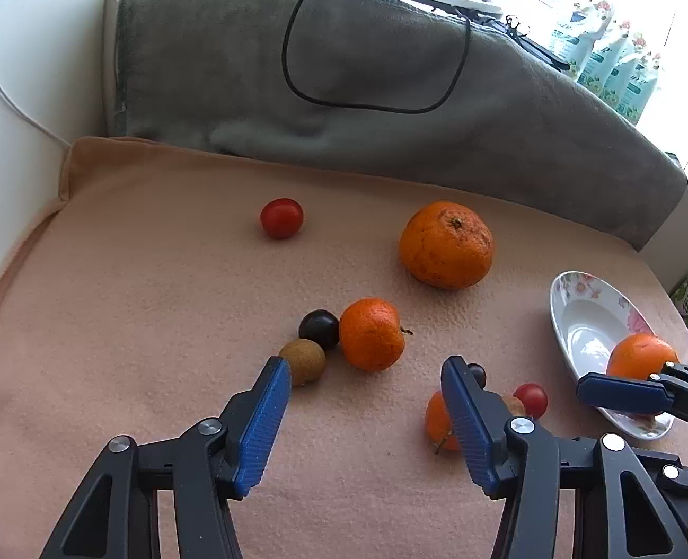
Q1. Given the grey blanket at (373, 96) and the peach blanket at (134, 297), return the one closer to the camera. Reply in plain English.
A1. Out of the grey blanket at (373, 96) and the peach blanket at (134, 297), closest to the camera is the peach blanket.

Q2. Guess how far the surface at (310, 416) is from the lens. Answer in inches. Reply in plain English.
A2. The z-distance from the camera to the surface at (310, 416) is 6.3 inches.

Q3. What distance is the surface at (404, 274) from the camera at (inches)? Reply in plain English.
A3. From where the picture was taken, the surface at (404, 274) is about 9.8 inches away.

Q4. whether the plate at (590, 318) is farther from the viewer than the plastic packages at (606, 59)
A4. nope

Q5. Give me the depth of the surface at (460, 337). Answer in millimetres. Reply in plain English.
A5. The range from the camera to the surface at (460, 337) is 216 millimetres.

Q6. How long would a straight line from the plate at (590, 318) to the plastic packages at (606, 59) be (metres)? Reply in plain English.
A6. The distance of the plate at (590, 318) from the plastic packages at (606, 59) is about 0.492 metres.

